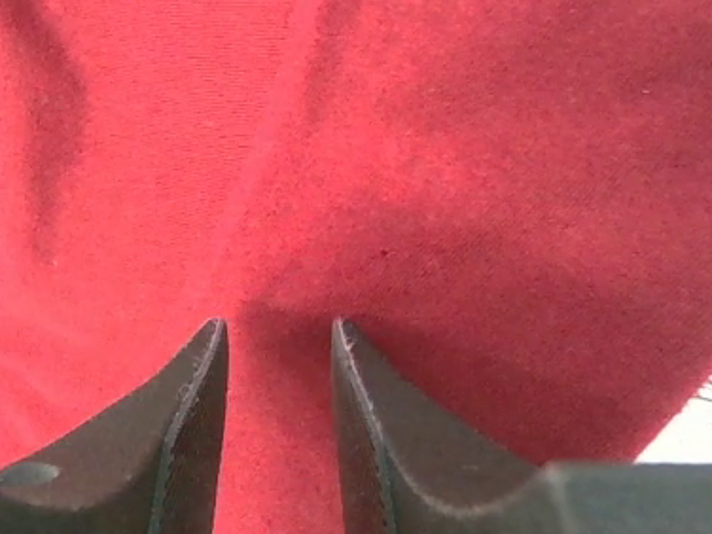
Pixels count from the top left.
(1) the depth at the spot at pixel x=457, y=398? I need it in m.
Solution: 0.155 m
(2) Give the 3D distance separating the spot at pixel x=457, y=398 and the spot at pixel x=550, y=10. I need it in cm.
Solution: 7.6 cm
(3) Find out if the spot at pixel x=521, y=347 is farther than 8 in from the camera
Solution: nope
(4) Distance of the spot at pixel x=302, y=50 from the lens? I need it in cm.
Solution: 15.4 cm
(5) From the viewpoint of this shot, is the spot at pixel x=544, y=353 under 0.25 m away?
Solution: yep
